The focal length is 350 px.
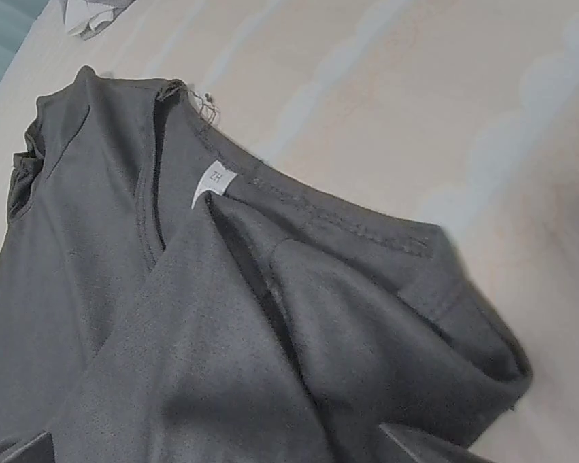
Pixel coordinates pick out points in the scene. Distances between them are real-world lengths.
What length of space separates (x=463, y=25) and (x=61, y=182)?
28.4 centimetres

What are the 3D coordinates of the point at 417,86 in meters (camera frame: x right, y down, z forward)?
(0.047, -0.052, 0.124)

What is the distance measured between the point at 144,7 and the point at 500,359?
373mm

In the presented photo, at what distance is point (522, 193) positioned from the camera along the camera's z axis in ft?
0.316

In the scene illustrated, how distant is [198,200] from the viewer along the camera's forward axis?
0.473ft

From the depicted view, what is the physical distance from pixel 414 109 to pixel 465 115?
0.018 metres

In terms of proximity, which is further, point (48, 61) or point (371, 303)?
point (48, 61)

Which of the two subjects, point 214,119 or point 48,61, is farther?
point 48,61

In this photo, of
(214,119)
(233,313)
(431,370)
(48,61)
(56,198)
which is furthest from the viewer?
(48,61)

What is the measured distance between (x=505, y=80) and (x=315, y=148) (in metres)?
0.072

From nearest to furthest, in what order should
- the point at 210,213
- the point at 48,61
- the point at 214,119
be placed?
the point at 210,213, the point at 214,119, the point at 48,61

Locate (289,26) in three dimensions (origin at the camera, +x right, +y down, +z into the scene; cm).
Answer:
(0.4, -10.5, 17.2)

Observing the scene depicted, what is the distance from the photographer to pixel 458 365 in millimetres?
86

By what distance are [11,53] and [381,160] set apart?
1.633 metres

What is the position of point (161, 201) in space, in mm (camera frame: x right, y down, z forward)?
(-67, -17, 180)

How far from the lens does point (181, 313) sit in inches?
5.26

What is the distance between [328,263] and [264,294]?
26mm

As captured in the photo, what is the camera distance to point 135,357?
5.36 inches

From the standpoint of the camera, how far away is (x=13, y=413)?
0.639 ft

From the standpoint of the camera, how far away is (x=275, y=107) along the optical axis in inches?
6.23

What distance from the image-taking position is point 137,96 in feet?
0.729

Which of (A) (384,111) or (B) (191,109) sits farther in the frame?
(B) (191,109)

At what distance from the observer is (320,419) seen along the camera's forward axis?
99 millimetres
